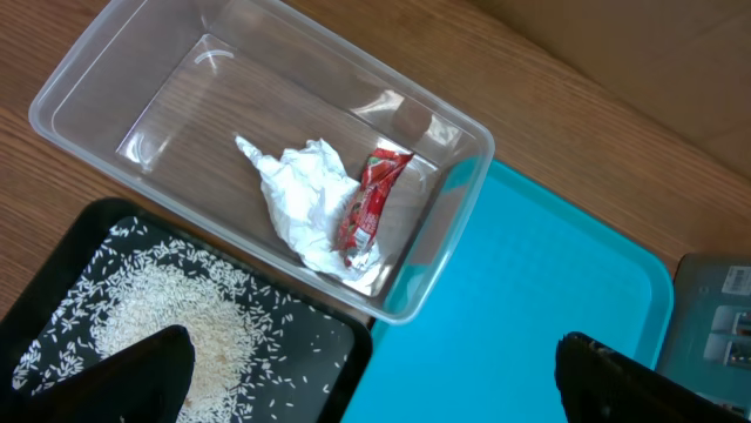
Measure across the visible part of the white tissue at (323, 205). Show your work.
Real size ~ 8.2 cm
Edges: (275, 227), (354, 191)
Size in pixels = sqrt((354 - 275)**2 + (227 - 191)**2) = 87 px
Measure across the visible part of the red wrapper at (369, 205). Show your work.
Real size ~ 3.1 cm
Edges: (352, 197), (382, 211)
Size in pixels = sqrt((382 - 352)**2 + (211 - 197)**2) = 33 px
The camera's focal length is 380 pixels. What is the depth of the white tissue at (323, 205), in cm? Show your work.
Depth = focal length * real size / size in pixels = 380 * 8.2 / 87 = 35.8 cm
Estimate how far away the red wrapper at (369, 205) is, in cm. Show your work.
Depth = focal length * real size / size in pixels = 380 * 3.1 / 33 = 35.7 cm
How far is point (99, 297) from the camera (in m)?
0.334
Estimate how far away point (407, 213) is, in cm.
40.4
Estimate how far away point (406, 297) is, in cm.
31.9
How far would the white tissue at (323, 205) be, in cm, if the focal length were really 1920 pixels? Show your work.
Depth = focal length * real size / size in pixels = 1920 * 8.2 / 87 = 181.0 cm
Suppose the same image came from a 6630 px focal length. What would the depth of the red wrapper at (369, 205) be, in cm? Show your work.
Depth = focal length * real size / size in pixels = 6630 * 3.1 / 33 = 622.8 cm
